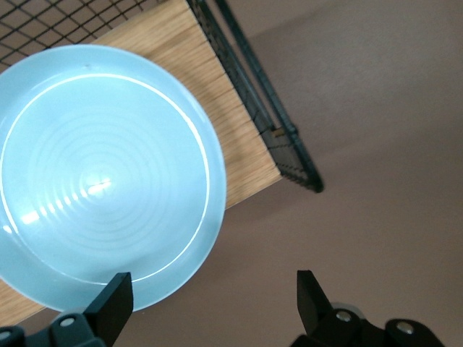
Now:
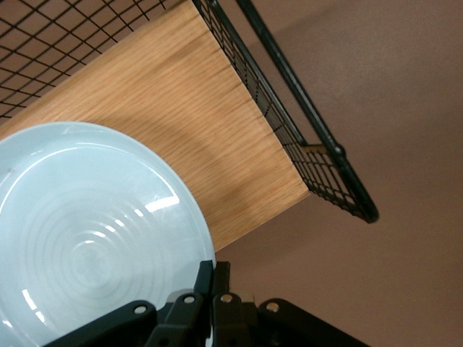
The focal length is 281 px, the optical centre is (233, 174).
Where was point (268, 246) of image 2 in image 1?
[247, 232]
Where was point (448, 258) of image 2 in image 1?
[413, 251]
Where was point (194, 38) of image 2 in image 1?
[184, 30]
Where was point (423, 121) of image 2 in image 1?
[397, 123]
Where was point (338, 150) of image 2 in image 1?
[292, 129]
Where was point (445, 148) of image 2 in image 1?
[416, 149]
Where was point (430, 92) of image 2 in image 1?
[405, 96]
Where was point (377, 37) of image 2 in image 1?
[360, 42]
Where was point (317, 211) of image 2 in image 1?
[295, 202]
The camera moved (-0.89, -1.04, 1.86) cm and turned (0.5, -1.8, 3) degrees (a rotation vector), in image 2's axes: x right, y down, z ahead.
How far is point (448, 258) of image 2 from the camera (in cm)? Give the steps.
Same point in image 1: (413, 251)
Lens distortion: small
Without the rotation = (413, 251) rotated by (-0.5, 1.8, -3) degrees = (430, 245)
Parallax in x = 430 - 448 = -18 px
Pixels from centre = 430 - 233 = 197 px
Depth = (focal length × move right - pixels from centre × move ahead) / parallax = (281 × (-0.89) - 197 × 1.86) / (-18) = (-250.09 - 366.42) / (-18) = -616.51 / (-18) = 34.3 cm
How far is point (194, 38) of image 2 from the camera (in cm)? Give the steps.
Same point in image 1: (184, 30)
Lens distortion: small
Without the rotation = (184, 30) rotated by (-0.5, 1.8, -3) degrees = (186, 36)
Parallax in x = 186 - 194 = -8 px, too small to triangulate
Estimated depth ≈ 17.8 cm
